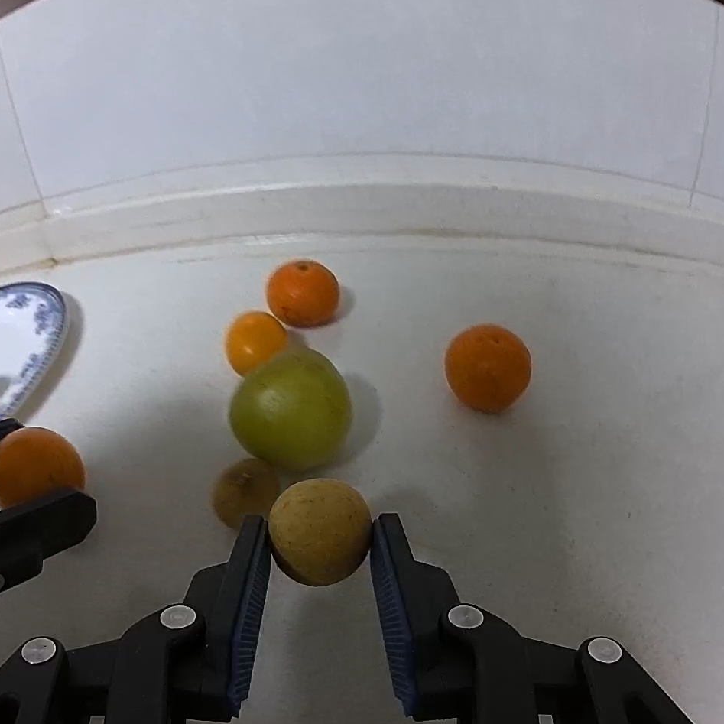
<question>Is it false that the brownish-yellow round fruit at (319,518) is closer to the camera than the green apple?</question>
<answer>no</answer>
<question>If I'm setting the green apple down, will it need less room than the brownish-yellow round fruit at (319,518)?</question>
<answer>no</answer>
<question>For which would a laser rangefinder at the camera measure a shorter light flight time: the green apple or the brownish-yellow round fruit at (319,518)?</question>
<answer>the brownish-yellow round fruit</answer>
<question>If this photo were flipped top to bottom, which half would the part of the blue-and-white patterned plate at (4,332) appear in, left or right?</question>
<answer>left</answer>
